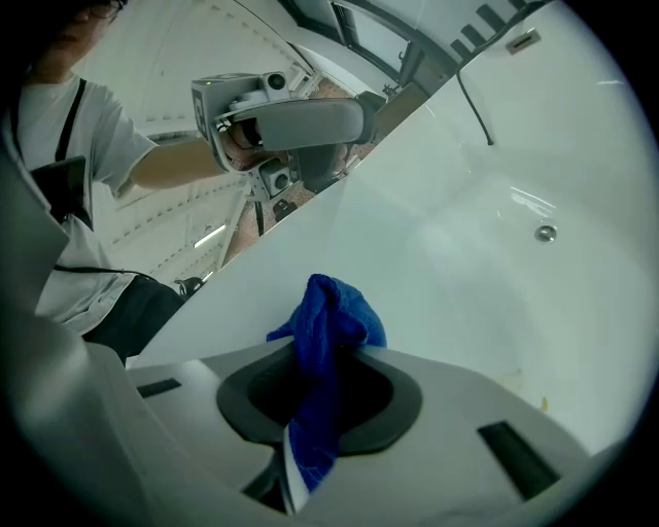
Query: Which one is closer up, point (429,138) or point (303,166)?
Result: Point (303,166).
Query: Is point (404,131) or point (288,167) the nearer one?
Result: Point (288,167).
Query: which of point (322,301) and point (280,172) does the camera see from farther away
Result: Point (280,172).
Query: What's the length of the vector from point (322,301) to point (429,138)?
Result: 35.5 inches.
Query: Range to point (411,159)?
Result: 24.8 inches.
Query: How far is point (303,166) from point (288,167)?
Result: 0.6 inches.
